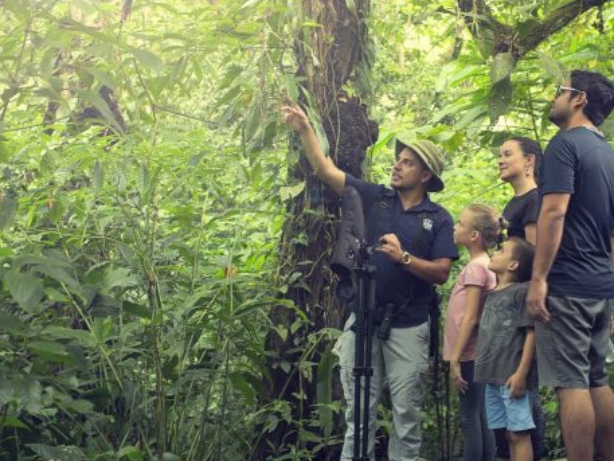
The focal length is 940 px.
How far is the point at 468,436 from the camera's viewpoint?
4736mm

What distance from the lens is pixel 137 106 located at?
3.78 m

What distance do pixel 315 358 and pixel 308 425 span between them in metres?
0.39

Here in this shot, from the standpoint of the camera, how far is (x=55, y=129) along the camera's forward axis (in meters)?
4.71

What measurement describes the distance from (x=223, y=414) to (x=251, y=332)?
1.68ft

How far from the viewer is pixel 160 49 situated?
4.24 meters

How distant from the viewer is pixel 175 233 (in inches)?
173

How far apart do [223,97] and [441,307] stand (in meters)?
2.73

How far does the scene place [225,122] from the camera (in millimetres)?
4648

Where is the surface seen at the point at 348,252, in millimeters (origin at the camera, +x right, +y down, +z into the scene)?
(213, 109, 4782)

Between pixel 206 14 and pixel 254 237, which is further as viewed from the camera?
pixel 254 237

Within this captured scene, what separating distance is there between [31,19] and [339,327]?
3437 mm

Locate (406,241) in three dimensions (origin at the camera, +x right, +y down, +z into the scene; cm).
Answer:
(53, 6, 495)

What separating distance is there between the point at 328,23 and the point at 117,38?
3.24 meters

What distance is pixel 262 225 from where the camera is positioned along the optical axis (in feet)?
20.3

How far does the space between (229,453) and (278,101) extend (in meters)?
1.92

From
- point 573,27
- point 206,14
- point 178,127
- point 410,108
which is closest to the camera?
point 206,14

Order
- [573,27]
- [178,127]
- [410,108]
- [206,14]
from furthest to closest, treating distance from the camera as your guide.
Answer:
[410,108], [573,27], [178,127], [206,14]

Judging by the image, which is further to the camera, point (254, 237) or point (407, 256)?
point (254, 237)

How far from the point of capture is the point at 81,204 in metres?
4.53

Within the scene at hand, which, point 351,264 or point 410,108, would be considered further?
point 410,108

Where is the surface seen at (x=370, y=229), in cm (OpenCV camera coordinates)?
(34, -1, 511)

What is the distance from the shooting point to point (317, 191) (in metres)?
5.46
